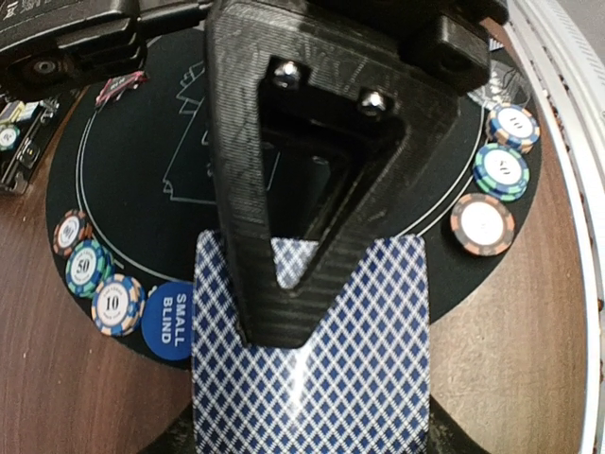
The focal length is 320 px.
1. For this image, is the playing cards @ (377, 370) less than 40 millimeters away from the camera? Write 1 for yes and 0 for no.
0
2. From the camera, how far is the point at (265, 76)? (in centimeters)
The point at (265, 76) sits about 6.2 centimeters away.
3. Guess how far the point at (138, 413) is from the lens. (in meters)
Roughly 0.158 meters.
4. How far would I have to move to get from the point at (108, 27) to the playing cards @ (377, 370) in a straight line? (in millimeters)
~111 millimeters
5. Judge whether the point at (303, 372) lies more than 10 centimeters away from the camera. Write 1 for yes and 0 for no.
0
